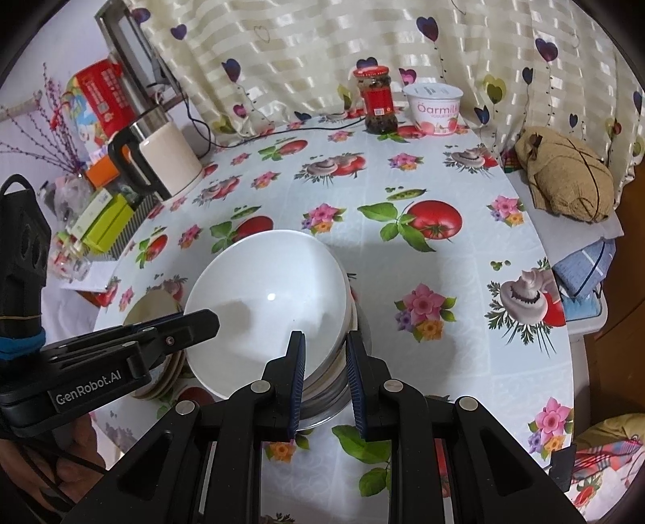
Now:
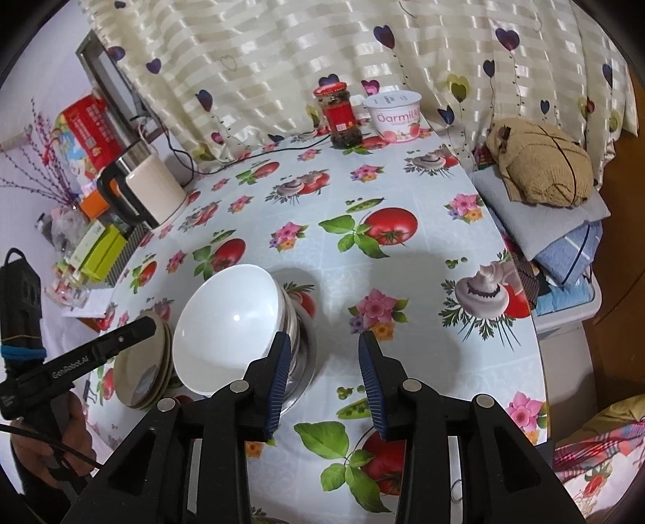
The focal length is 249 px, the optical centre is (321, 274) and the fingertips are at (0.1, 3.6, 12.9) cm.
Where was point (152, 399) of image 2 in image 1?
[161, 390]
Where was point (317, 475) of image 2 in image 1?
[355, 480]
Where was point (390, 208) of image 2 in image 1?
[434, 200]
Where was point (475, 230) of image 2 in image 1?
[517, 235]
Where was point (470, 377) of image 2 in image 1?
[510, 381]
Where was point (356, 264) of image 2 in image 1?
[401, 255]
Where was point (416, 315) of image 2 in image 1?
[464, 315]
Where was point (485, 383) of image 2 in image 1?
[523, 387]
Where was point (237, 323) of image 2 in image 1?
[271, 303]
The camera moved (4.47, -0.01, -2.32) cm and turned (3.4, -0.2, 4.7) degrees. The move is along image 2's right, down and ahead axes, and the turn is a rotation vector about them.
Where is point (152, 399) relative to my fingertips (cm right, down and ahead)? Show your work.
Same point in image 1: (161, 390)
Lens distortion: too large to triangulate
Depth ≈ 23.3 cm
Right of the camera ≈ -21.5 cm
Down from the camera ≈ 15.9 cm
Offset = (right, down, depth) − fingertips = (-21.5, 15.9, 23.3) − (0.1, 3.6, 12.9) = (-21.6, 12.3, 10.4) cm
If I closed now, would that point be between the fingertips? no
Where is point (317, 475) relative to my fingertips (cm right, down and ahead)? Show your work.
Same point in image 1: (355, 480)
Lens distortion: too large to triangulate
Depth ≈ 16.0 cm
Right of the camera ≈ -0.4 cm
Down from the camera ≈ 17.1 cm
Offset = (right, down, depth) − fingertips = (-0.4, 17.1, 16.0) − (0.1, 3.6, 12.9) = (-0.5, 13.5, 3.1) cm
If I closed now, would that point be between the fingertips? no
